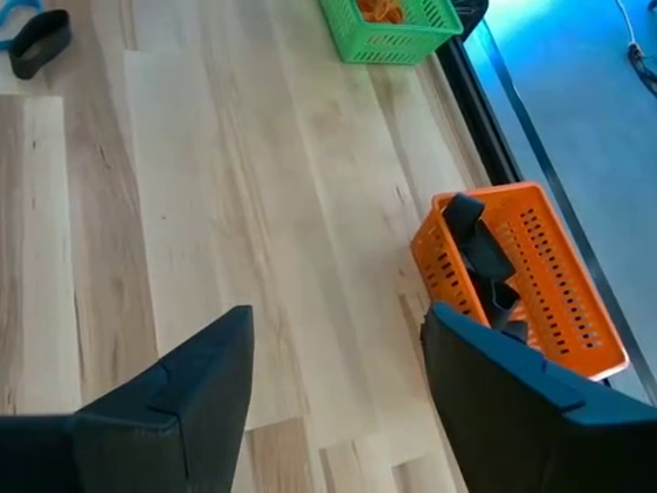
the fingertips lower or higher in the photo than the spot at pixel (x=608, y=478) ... higher
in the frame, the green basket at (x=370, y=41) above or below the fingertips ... above
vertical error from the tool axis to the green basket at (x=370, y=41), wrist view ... up 8.8 cm
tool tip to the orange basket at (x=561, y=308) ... 31.0 cm
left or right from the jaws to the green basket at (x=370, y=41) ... right
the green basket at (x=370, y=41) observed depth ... 39.8 cm
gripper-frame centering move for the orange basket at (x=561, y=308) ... right 19.4 cm and down 11.3 cm
